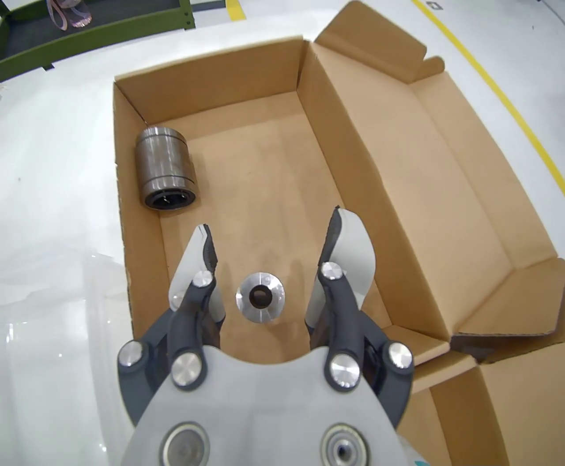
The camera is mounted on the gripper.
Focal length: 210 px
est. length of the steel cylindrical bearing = 3 inches
